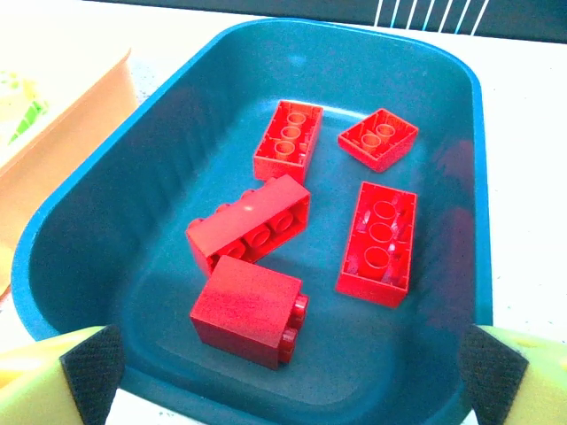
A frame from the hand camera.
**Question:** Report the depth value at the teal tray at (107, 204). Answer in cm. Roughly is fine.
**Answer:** around 15 centimeters

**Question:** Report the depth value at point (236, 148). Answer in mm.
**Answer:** around 249 millimeters

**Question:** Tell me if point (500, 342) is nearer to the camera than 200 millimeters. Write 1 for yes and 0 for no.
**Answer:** 1

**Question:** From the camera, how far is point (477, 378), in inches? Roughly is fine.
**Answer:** around 3 inches

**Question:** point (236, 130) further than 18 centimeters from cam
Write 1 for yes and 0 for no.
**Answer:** 1

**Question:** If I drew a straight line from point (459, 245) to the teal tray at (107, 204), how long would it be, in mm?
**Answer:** around 153 millimeters

